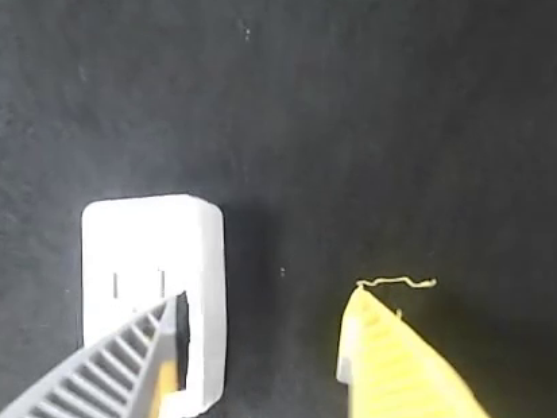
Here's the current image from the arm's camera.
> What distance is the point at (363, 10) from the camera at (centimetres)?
15.1 cm
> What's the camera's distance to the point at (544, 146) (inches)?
5.4 in
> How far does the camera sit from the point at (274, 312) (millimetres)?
146 mm
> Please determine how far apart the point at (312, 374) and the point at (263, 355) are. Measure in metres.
0.012 m
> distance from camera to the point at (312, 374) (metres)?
0.142 m
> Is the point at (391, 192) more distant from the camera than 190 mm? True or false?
False
